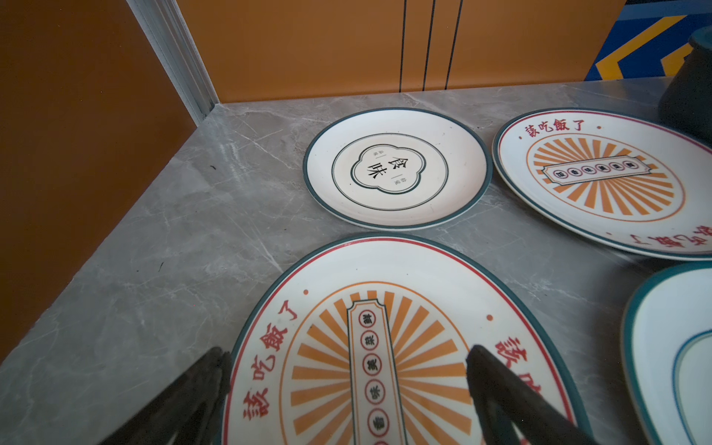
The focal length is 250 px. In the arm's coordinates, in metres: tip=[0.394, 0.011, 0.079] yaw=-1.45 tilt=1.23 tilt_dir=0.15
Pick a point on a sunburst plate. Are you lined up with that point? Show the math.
Sunburst plate: pixel (385, 307)
Going straight down, the gripper lands at: (354, 399)
Error right in the image ~ 0.022 m
Error up in the image ~ 0.049 m
Image right, in the arm's axes = (cos(yaw), sin(yaw)) = (cos(-1.45), sin(-1.45)) = (0.121, -0.993)
Image up, in the arm's axes = (-sin(yaw), cos(yaw)) = (0.993, 0.121)
Move = error right * image right + error up * image up = 0.022 * (0.121, -0.993) + 0.049 * (0.993, 0.121) = (0.051, -0.016) m
Goal = tip + move = (0.394, 0.011) + (0.051, -0.016) = (0.445, -0.005) m
Distance to move = sqrt(0.051**2 + (-0.016)**2) = 0.053 m
Lined up (within 0.02 m)? 0.053 >= 0.02, so no
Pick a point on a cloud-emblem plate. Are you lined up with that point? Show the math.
Cloud-emblem plate: pixel (397, 169)
Going straight down, the gripper lands at: (354, 399)
Error right in the image ~ 0.050 m
Error up in the image ~ 0.183 m
Image right, in the arm's axes = (cos(yaw), sin(yaw)) = (cos(-1.45), sin(-1.45)) = (0.121, -0.993)
Image up, in the arm's axes = (-sin(yaw), cos(yaw)) = (0.993, 0.121)
Move = error right * image right + error up * image up = 0.050 * (0.121, -0.993) + 0.183 * (0.993, 0.121) = (0.188, -0.028) m
Goal = tip + move = (0.394, 0.011) + (0.188, -0.028) = (0.582, -0.017) m
Distance to move = sqrt(0.188**2 + (-0.028)**2) = 0.190 m
Lined up (within 0.02 m)? 0.190 >= 0.02, so no
